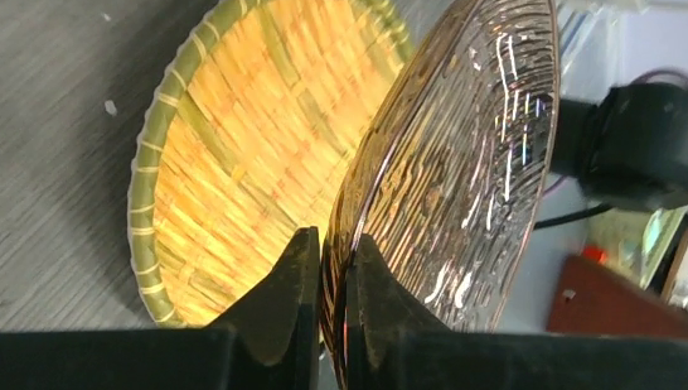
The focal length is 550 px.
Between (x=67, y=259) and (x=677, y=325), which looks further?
(x=677, y=325)

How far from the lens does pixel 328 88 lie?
0.245 meters

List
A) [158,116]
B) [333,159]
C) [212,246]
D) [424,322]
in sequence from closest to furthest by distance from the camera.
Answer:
[424,322] → [158,116] → [212,246] → [333,159]

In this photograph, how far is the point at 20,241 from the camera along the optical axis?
17.0 centimetres

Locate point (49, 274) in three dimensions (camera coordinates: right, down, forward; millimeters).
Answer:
(-98, 26, 180)

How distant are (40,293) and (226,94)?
0.302 ft

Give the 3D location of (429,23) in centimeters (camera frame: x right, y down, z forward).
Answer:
(5.1, -10.3, 32.3)

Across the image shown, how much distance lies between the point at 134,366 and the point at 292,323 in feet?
0.156

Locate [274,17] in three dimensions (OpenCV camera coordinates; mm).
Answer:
(-26, -67, 202)

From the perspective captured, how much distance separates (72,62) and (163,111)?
0.103 feet

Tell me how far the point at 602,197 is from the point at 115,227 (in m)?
0.332

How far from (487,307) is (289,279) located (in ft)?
0.389

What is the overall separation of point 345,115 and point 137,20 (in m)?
0.109

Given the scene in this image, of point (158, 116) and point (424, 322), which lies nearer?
point (424, 322)

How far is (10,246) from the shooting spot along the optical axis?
168 millimetres

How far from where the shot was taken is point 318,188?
265 millimetres

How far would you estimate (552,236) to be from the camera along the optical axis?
0.665 meters

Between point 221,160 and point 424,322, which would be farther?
point 221,160

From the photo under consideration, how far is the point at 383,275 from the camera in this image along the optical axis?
4.09 inches

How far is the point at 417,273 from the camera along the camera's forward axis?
174 millimetres

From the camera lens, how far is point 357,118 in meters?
0.268

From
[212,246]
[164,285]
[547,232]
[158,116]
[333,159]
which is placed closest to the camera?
[158,116]

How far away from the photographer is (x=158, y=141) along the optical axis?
0.171m
